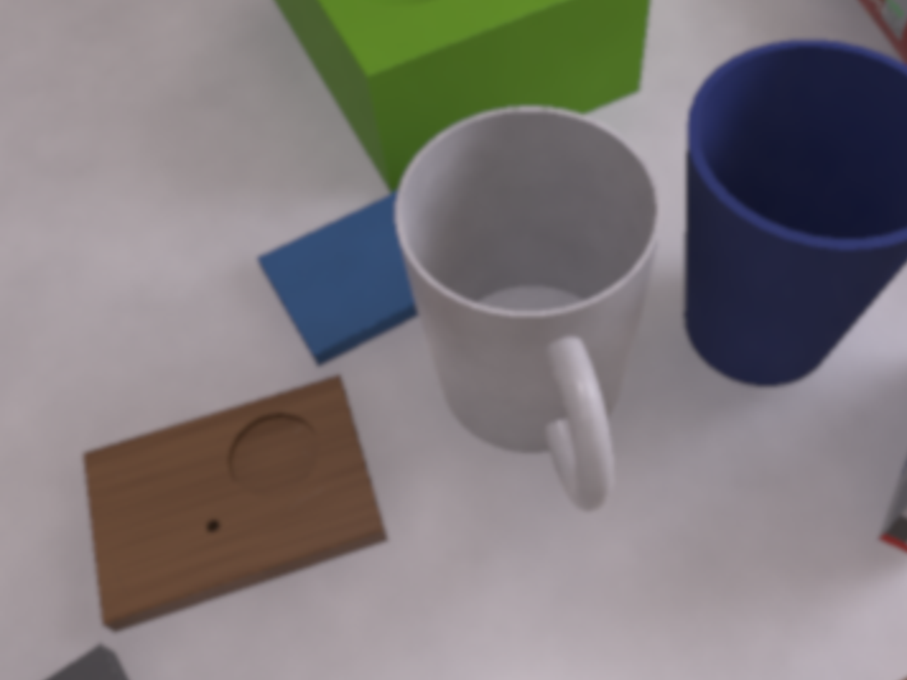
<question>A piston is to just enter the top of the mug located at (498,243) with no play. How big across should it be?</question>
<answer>0.068m</answer>
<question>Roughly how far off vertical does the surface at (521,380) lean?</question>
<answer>2°</answer>
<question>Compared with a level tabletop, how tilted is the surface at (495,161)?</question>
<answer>89°</answer>
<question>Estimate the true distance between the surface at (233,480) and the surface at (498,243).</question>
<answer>0.115m</answer>
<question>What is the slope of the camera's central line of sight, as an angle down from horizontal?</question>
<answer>59°</answer>
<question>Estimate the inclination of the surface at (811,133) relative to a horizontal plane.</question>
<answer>83°</answer>
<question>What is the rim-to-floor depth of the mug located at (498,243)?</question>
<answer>0.086m</answer>
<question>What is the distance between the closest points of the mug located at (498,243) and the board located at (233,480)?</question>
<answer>0.031m</answer>
